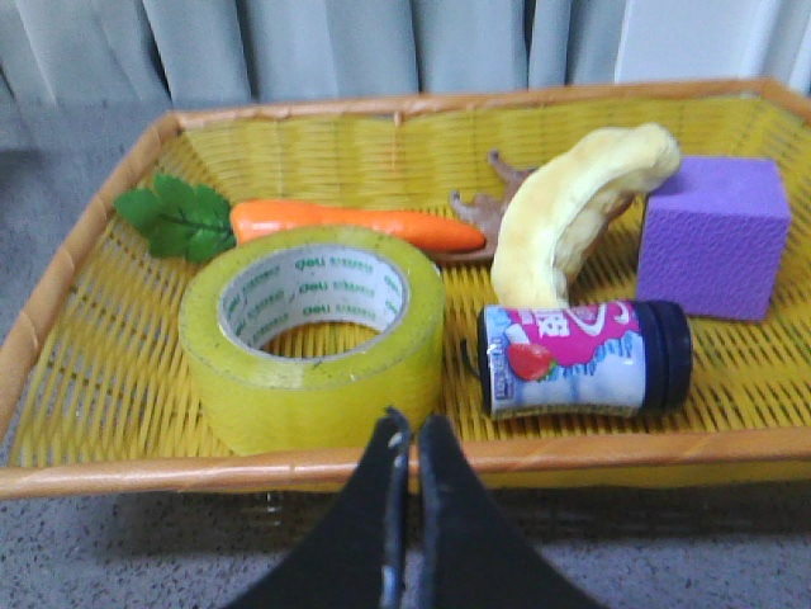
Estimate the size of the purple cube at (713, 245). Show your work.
Physical size: about 8.1 cm
Edges: (706, 315), (724, 158)
Size in the image = sqrt((724 - 706)^2 + (315 - 158)^2) = 158 px
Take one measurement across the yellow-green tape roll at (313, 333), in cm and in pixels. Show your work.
Physical size: about 10.2 cm
Edges: (181, 347), (442, 329)
Size in the image = sqrt((442 - 181)^2 + (347 - 329)^2) = 262 px
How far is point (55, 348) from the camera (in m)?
0.247
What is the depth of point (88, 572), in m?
0.231
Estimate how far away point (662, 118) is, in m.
0.397
